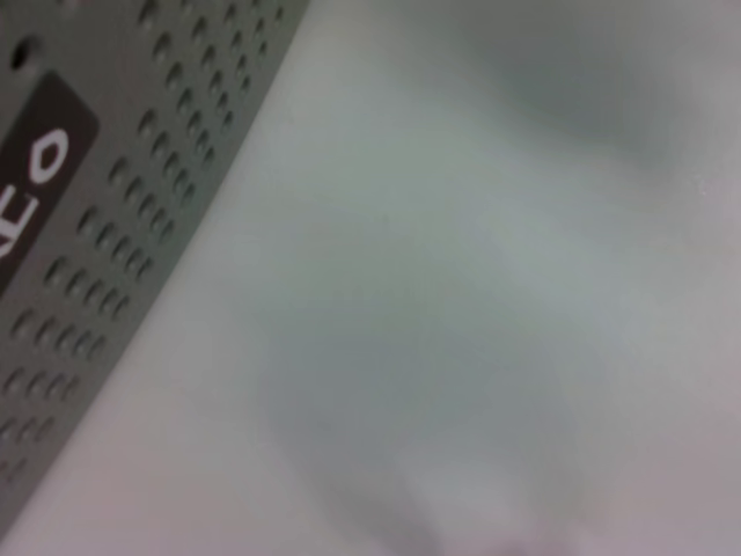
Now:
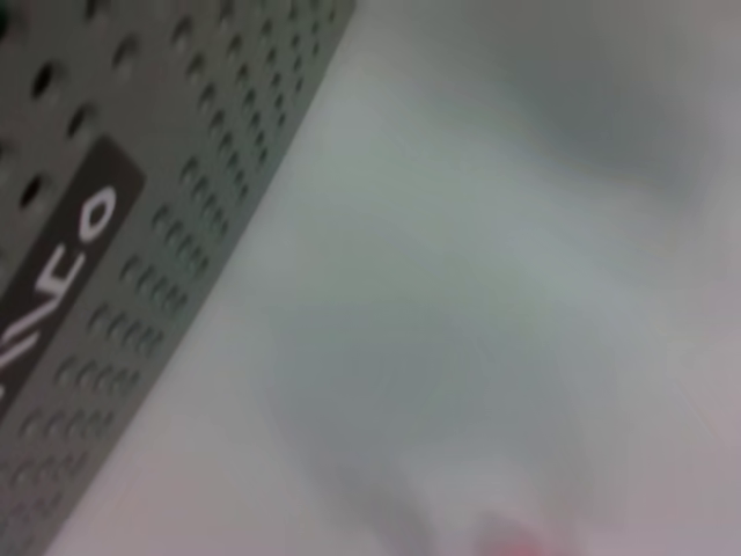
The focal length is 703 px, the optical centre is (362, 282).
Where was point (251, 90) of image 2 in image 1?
[211, 46]
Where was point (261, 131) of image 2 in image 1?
[224, 92]
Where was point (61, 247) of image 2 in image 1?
[12, 187]
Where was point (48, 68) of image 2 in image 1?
out of view
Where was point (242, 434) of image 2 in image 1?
[213, 404]
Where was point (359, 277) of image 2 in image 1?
[329, 246]
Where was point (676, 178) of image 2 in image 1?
[642, 145]
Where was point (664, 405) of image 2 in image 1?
[631, 368]
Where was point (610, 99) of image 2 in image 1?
[576, 66]
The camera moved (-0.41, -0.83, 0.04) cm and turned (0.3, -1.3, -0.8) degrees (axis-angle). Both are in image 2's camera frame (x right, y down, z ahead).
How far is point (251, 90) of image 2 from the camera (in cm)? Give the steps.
In image 1: (211, 46)
Lens distortion: small
Corrected for the turn = (211, 46) rotated by (-0.3, 1.3, 0.8) degrees = (231, 49)
Shift in y = 49 - 90 = -41 px
Pixels from centre = 49 - 282 = -233 px
Depth = (focal length * move down - pixels from centre * move ahead) / shift = (703 * (-0.83) - (-233) * 0.04) / (-41) = (-583.49 - (-9.32)) / (-41) = -574.17 / (-41) = 14.0 cm
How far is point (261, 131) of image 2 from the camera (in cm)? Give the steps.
In image 1: (224, 92)
Lens distortion: small
Corrected for the turn = (224, 92) rotated by (-0.3, 1.3, 0.8) degrees = (243, 95)
Shift in y = 95 - 131 = -36 px
Pixels from centre = 95 - 282 = -187 px
Depth = (focal length * move down - pixels from centre * move ahead) / shift = (703 * (-0.83) - (-187) * 0.04) / (-36) = (-583.49 - (-7.48)) / (-36) = -576.01 / (-36) = 16.0 cm
